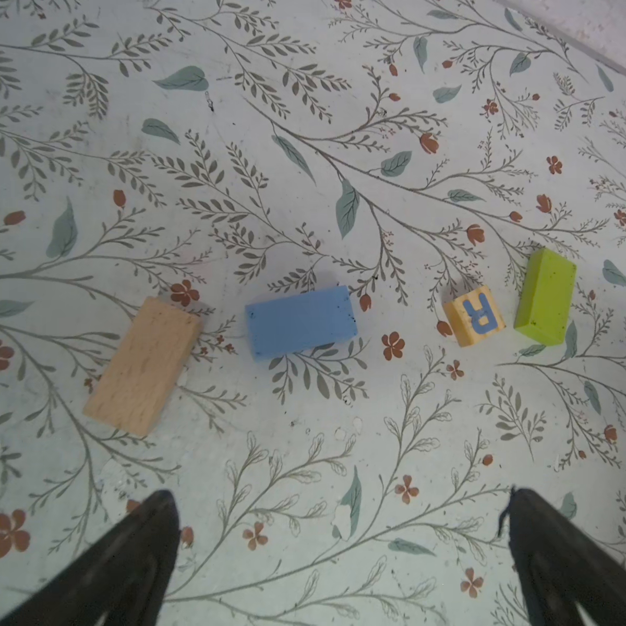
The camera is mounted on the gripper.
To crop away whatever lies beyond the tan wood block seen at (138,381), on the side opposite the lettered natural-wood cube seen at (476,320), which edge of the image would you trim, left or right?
left
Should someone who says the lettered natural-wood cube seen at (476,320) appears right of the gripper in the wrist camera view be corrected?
no
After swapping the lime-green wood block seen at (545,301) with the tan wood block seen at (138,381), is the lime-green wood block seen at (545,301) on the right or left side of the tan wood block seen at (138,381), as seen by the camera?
left
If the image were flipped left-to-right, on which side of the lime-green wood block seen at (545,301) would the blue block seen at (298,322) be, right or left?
right
